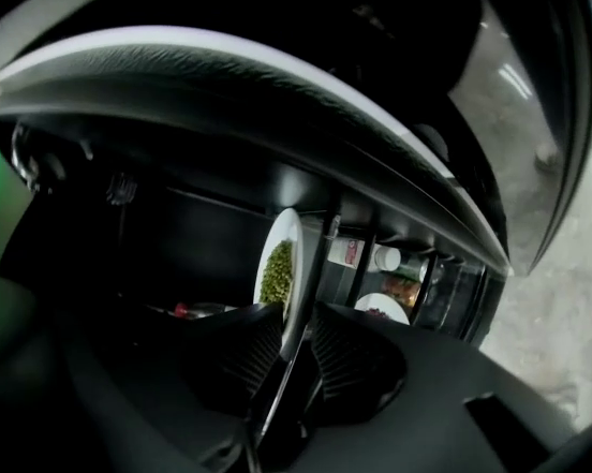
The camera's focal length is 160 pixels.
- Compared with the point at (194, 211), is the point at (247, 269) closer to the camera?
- no
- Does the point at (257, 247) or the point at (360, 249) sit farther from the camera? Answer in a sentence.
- That's the point at (257, 247).
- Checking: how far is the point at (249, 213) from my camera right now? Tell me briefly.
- Looks like 326 mm.
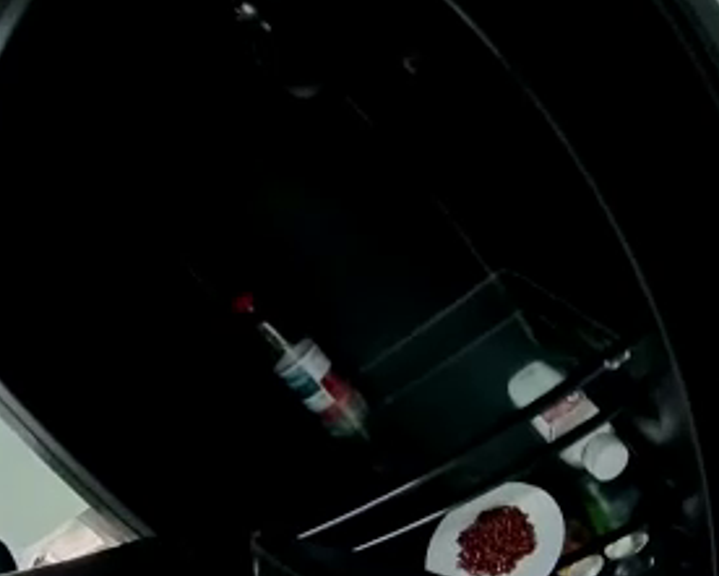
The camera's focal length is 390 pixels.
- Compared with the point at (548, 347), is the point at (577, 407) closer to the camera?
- yes
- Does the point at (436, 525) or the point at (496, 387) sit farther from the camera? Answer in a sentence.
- That's the point at (496, 387).
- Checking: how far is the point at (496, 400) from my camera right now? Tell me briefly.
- Looks like 511 mm.
